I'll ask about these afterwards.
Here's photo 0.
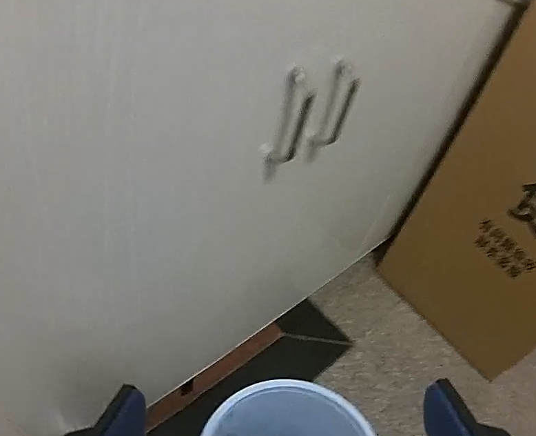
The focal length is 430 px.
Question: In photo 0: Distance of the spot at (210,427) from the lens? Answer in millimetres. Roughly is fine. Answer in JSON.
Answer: {"answer_mm": 478}

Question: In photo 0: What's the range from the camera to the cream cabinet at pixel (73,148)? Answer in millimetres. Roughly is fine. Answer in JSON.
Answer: {"answer_mm": 248}

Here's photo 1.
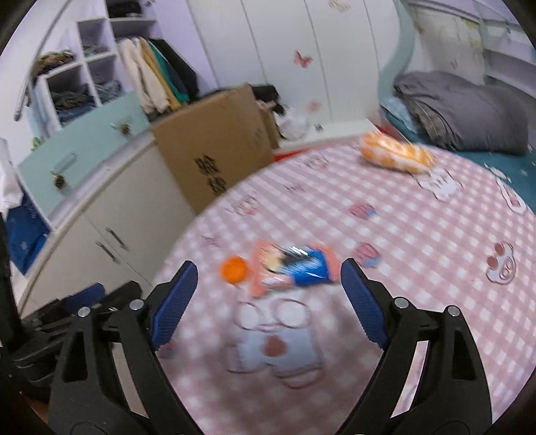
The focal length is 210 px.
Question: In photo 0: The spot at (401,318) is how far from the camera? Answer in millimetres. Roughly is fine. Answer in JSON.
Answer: {"answer_mm": 1001}

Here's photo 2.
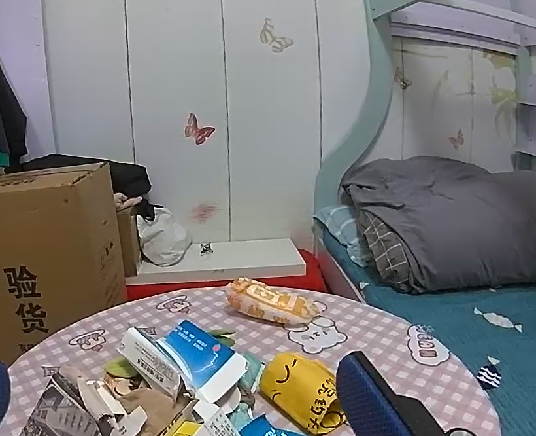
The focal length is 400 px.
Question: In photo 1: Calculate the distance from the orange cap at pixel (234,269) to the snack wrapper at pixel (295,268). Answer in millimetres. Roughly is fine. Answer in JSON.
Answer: {"answer_mm": 69}

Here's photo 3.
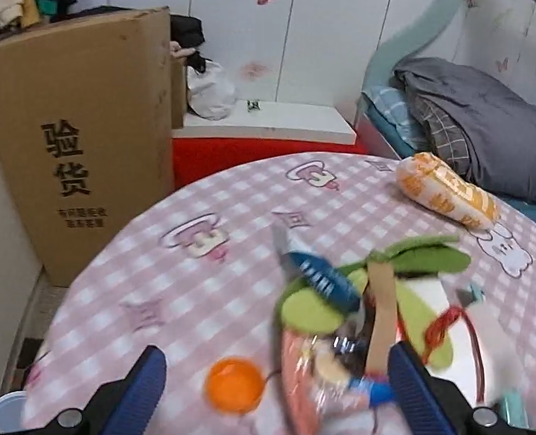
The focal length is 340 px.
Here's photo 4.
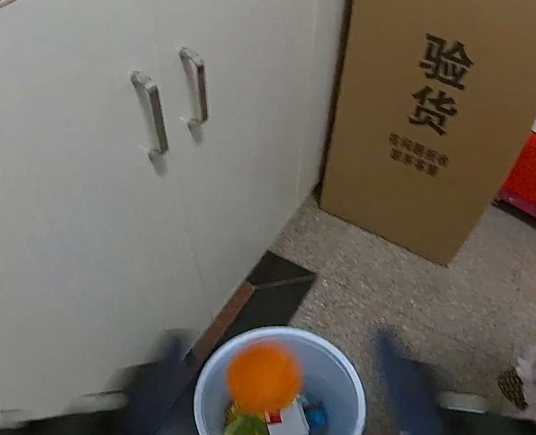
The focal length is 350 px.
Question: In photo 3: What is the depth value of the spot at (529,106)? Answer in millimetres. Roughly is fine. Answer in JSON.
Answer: {"answer_mm": 1048}

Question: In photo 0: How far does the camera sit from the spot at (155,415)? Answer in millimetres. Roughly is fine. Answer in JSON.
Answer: {"answer_mm": 703}

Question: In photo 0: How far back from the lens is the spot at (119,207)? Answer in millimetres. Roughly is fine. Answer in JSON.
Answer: {"answer_mm": 314}

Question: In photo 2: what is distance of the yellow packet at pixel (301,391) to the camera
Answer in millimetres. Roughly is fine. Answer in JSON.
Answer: {"answer_mm": 359}

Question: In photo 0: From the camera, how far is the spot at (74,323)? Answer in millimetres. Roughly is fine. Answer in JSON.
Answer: {"answer_mm": 364}

